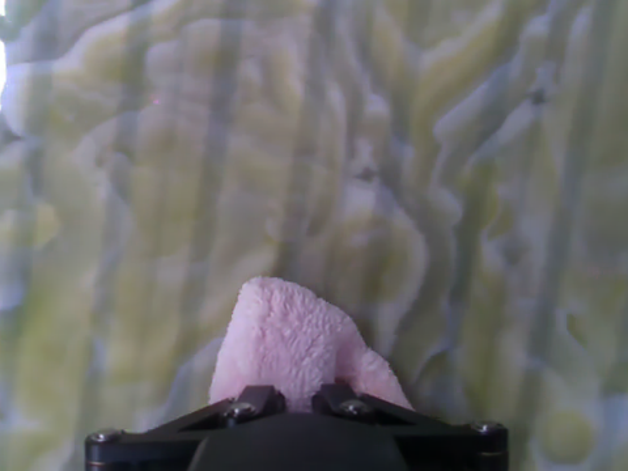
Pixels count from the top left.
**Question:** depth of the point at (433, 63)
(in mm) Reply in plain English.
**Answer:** The z-distance from the camera to the point at (433, 63) is 259 mm.

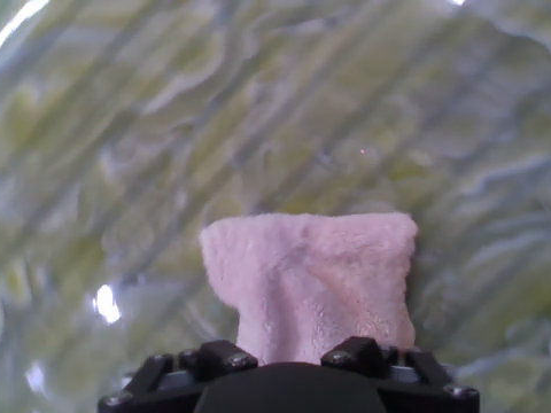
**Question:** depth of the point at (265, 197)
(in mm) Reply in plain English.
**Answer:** The z-distance from the camera to the point at (265, 197) is 408 mm.

